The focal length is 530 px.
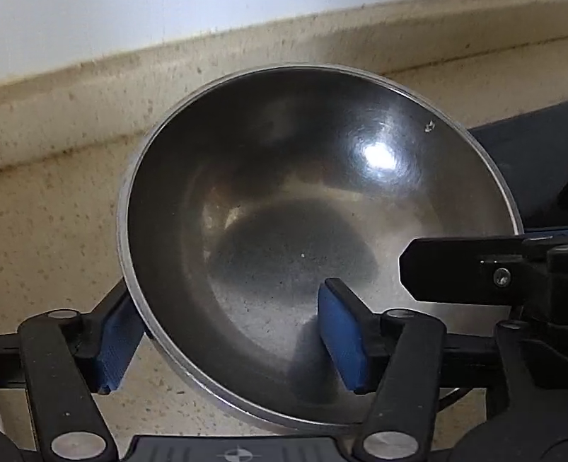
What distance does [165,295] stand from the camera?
0.141 metres

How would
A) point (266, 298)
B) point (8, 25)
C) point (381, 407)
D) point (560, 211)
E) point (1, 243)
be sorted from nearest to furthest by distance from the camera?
point (381, 407) → point (266, 298) → point (8, 25) → point (1, 243) → point (560, 211)

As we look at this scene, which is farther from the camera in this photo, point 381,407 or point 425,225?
point 425,225

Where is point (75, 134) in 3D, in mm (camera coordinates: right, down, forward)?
(-106, -48, 252)

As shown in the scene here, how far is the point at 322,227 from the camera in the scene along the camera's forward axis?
0.175 meters

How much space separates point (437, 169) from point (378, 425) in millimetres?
118

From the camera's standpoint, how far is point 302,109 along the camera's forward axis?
0.173 meters

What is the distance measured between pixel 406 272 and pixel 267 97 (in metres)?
0.072

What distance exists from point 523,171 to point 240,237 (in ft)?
0.613

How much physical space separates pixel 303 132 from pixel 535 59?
0.257 meters

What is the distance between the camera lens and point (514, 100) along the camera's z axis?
1.029ft

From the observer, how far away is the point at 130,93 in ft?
0.808

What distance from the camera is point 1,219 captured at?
0.773 feet

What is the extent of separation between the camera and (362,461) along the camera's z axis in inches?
2.46

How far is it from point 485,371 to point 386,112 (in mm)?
101

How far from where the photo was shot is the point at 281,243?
16.9 cm

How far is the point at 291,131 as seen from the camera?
0.175m

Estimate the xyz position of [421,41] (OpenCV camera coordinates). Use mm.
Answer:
(86, -113, 300)

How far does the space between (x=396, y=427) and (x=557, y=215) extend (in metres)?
0.238

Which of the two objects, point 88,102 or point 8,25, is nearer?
point 8,25

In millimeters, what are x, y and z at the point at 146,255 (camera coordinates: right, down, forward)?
(-37, 7, 141)

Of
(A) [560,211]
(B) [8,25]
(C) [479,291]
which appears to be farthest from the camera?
(A) [560,211]

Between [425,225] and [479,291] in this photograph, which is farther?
[425,225]
